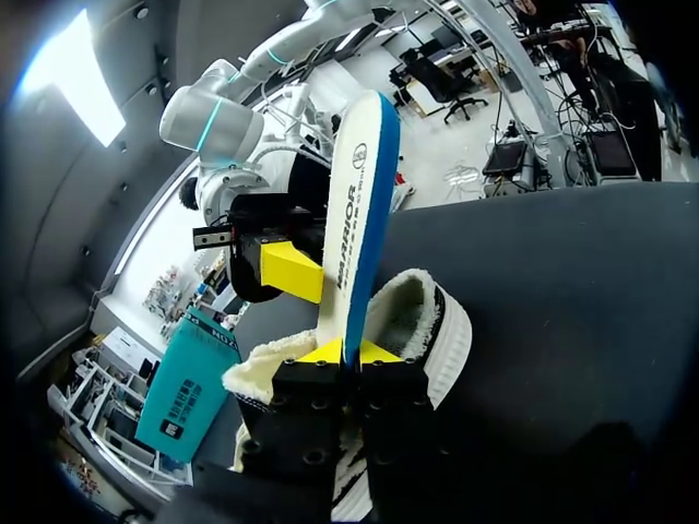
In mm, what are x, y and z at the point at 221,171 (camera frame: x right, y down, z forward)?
(-178, -116, 265)

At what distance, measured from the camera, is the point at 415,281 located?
138 mm

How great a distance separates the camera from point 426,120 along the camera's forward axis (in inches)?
127.89

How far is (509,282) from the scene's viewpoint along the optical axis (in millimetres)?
143

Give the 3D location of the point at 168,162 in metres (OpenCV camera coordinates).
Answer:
(-3.321, -1.721, 2.953)

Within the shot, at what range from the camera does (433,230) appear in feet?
0.816

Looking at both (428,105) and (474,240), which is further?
(428,105)

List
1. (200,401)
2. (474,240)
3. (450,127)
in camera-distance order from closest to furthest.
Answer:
(474,240) < (200,401) < (450,127)

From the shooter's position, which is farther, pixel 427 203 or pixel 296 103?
pixel 427 203

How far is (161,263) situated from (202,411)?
14.447ft

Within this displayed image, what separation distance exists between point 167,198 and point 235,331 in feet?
13.691

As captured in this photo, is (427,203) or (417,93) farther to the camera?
(417,93)

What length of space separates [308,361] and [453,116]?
3508 millimetres

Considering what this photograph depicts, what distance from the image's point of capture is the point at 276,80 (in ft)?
12.265

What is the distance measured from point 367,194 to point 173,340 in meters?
0.423

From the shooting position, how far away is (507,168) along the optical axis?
75.7cm

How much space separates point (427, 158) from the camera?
226.4 centimetres

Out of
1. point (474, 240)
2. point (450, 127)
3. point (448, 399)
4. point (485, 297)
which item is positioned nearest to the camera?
point (448, 399)

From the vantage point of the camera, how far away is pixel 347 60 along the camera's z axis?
4.185 metres

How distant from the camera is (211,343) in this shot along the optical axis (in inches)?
14.24

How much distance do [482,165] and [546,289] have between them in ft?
5.979

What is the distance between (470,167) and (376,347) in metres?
1.951

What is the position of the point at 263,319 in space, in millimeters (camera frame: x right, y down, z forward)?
(-186, 133, 454)
